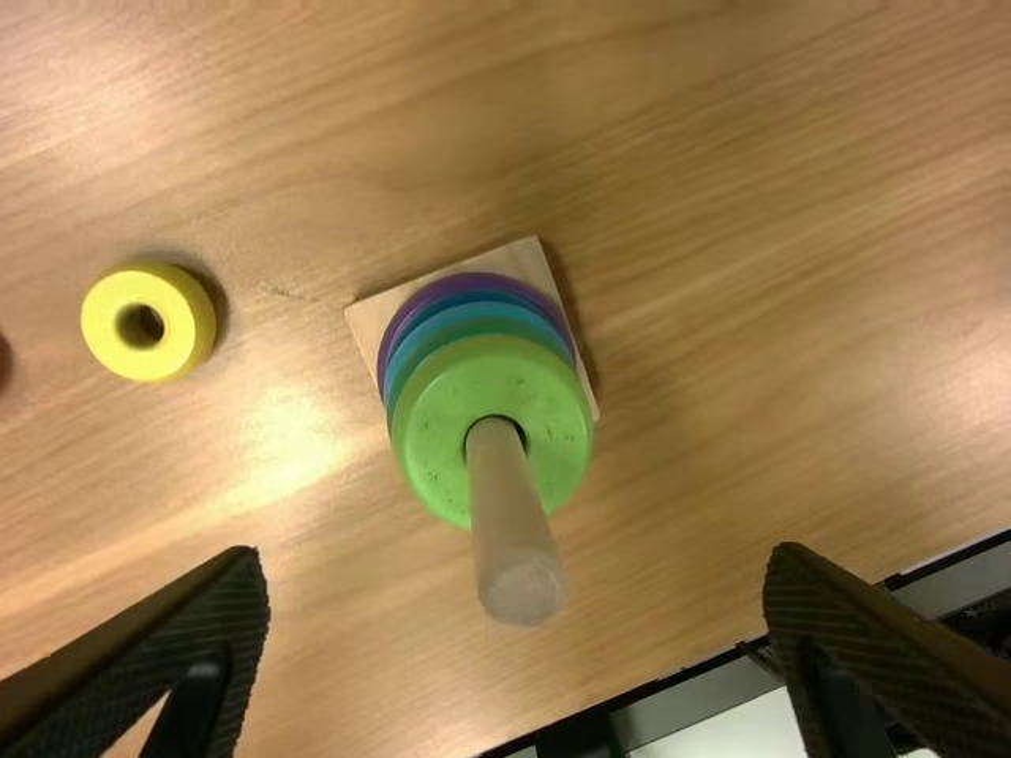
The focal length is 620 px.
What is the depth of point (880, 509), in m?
0.316
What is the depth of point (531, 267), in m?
0.250
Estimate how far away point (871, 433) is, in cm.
30.6
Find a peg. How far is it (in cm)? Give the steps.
Position in the image: (503, 512)
Edges: (472, 526), (547, 518)
Span in pixels = √((547 − 472)² + (526 − 518)²) = 75 px
Physical span ≈ 1.5 cm
Depth = focal length × physical span ÷ span in pixels = 620 × 1.5 ÷ 75 = 12.4 cm
